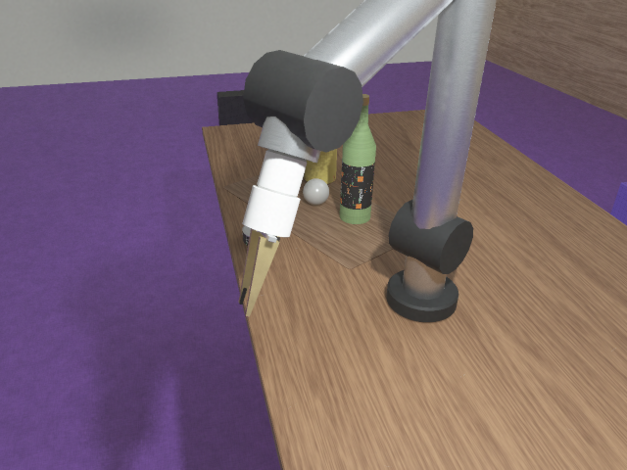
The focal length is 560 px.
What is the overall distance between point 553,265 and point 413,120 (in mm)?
899

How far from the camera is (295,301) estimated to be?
1.097 meters

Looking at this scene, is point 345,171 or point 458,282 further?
point 345,171

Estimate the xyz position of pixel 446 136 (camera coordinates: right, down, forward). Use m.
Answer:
(0.208, -0.154, 0.890)

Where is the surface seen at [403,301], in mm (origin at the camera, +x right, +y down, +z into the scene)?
(165, 122, 1047)

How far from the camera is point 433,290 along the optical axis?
1.044 meters

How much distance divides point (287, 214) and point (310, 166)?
32.24 inches

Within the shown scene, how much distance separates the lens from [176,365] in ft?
7.142

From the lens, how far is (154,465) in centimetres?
179.6

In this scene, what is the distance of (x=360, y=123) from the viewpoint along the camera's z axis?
1.244m

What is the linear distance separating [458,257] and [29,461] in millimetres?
1575

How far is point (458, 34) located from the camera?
814 mm

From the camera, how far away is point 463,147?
0.905 metres

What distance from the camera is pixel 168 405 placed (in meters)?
2.006

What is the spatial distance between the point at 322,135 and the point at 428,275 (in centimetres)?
44.6

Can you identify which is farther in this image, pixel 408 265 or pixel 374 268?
pixel 374 268

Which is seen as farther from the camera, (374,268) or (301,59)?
(374,268)

